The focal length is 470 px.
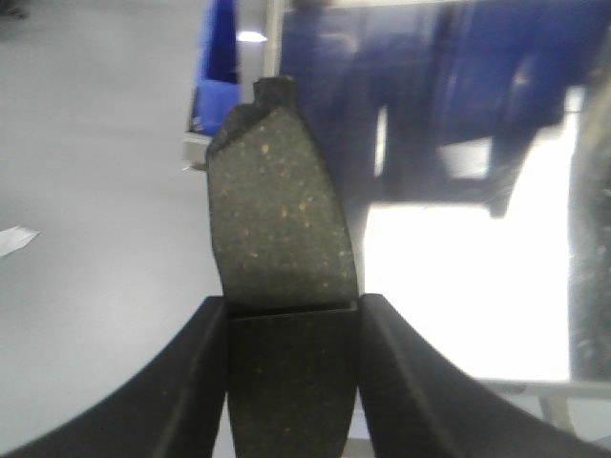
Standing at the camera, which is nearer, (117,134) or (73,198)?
(73,198)

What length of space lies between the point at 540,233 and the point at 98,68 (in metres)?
1.63

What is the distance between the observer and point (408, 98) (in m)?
0.51

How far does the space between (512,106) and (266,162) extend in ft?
1.54

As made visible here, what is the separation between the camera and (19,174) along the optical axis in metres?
1.38

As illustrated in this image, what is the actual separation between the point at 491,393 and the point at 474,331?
0.31 m

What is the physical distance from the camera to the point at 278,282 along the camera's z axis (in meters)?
0.12

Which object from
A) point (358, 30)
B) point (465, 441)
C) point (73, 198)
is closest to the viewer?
point (465, 441)

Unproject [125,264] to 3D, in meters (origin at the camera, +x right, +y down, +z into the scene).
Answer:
(-0.440, 0.149, 1.233)

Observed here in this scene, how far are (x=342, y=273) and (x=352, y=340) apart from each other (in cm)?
1.6

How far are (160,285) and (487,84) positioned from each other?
36.90 inches

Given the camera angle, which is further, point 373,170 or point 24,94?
point 24,94

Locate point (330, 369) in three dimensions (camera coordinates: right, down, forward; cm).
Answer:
(0.9, 4.0, 11.6)

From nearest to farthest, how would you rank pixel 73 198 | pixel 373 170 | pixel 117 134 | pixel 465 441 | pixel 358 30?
1. pixel 465 441
2. pixel 373 170
3. pixel 358 30
4. pixel 73 198
5. pixel 117 134

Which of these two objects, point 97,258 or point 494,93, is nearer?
point 494,93

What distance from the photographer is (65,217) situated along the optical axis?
4.275 feet

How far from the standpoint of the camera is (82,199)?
134.0cm

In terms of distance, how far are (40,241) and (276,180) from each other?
4.317ft

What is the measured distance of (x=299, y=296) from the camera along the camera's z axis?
11.5 cm

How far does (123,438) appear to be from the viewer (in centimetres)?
6.4

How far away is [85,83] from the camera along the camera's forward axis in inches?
63.80

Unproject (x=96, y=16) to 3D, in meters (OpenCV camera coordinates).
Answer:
(-0.764, -0.740, 1.839)

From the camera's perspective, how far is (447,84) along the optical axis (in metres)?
0.53
